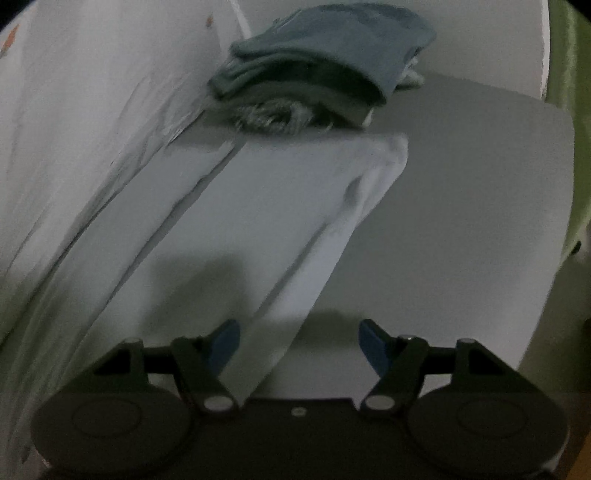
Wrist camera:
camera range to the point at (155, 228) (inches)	12.6
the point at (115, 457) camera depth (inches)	1.2
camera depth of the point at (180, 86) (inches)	18.5
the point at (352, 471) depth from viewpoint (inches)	1.4
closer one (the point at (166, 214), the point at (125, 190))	point at (166, 214)
